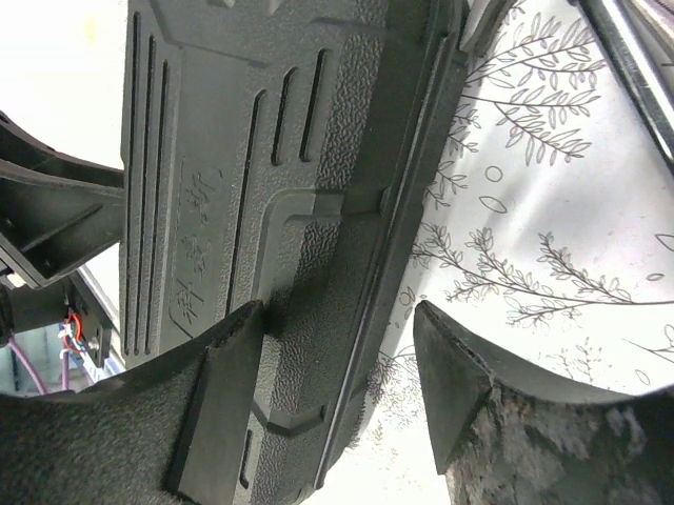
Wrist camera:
[request] Which of the two gets the smaller horizontal pixel coordinate, the textured lid at (264, 189) or the shiny metal shaft at (632, 63)?
[reply] The textured lid
[request] If crop_x is updated from the textured lid at (264, 189)'s center x to the shiny metal shaft at (632, 63)'s center x, does the crop move toward the left or right?
[reply] Right
